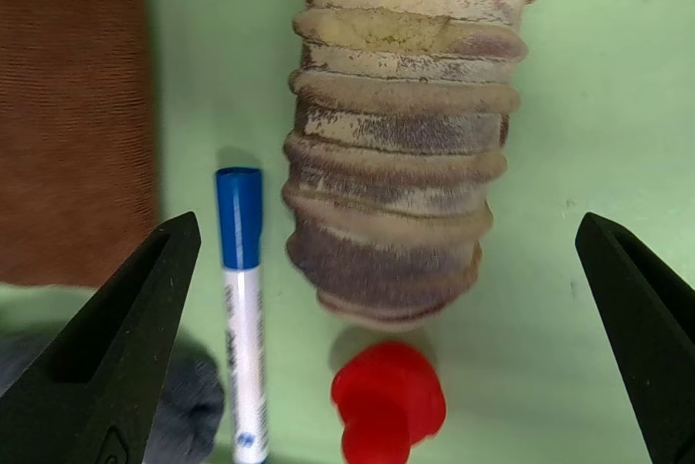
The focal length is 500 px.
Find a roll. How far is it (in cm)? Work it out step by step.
Pixel: (396, 150)
Opposite edges: (286, 137), (503, 154)
Apparent size = √((503 − 286)² + (154 − 137)²) = 218 px
Actual size ≈ 6.6 cm
Depth = focal length × actual size / apparent size = 500 × 6.6 / 218 = 15.1 cm
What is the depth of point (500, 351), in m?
0.20
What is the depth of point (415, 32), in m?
0.13
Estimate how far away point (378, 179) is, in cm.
14.3
